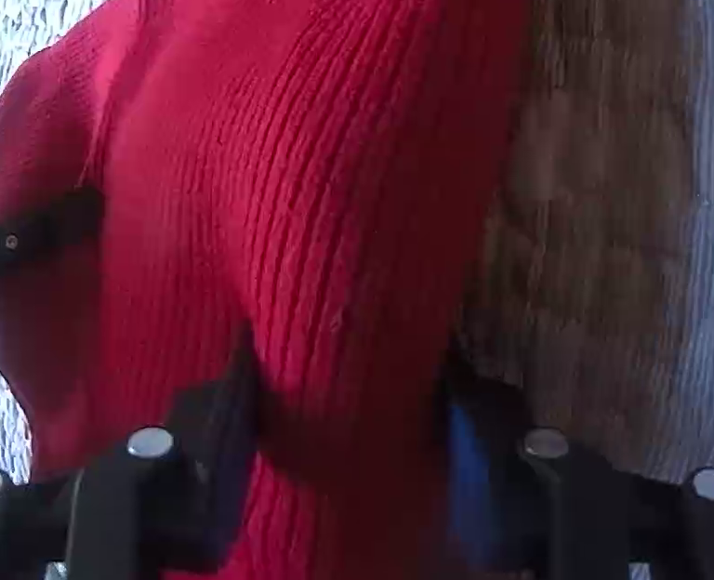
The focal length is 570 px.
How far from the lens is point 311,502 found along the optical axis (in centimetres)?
10.6

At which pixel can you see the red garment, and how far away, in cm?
(309, 74), 10.5 cm

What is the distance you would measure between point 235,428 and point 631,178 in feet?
0.308

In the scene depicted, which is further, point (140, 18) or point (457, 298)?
point (140, 18)

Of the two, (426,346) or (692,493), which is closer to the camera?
(692,493)

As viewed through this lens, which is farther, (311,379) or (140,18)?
(140,18)

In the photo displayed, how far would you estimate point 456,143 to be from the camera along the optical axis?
10.2cm

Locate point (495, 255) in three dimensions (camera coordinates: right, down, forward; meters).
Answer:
(0.033, -0.008, 0.134)

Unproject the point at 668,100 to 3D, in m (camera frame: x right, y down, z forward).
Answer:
(0.068, -0.038, 0.106)

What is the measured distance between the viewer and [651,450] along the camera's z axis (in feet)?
0.348

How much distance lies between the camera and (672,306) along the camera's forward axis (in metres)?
0.105

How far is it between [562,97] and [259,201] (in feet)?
0.244

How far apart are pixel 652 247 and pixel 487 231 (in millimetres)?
41

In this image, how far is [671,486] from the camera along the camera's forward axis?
0.078 m

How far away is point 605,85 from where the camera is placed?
0.116 m

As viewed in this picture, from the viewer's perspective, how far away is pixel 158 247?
145 millimetres

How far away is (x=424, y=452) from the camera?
0.112 metres
